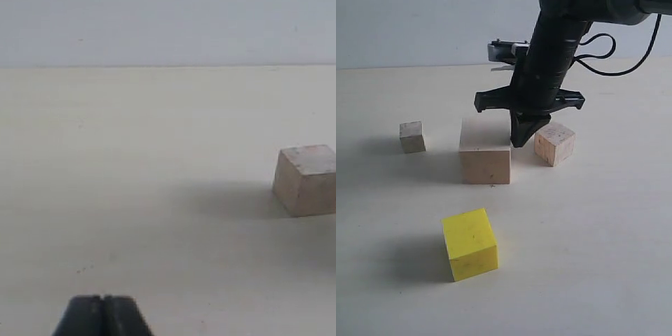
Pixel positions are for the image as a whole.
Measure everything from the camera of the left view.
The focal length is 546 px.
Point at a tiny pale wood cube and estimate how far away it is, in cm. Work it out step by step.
Pixel: (312, 179)
Edges: (311, 146), (311, 215)
Size in pixels = 215 - 146 = 69 px
Actual size ≈ 5.4 cm
Distance = focal length · actual size / size in pixels = 546 · 5.4 / 69 = 42.7 cm
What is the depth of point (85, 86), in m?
0.626
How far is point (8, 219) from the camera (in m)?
0.429
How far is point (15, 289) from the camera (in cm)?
36.7
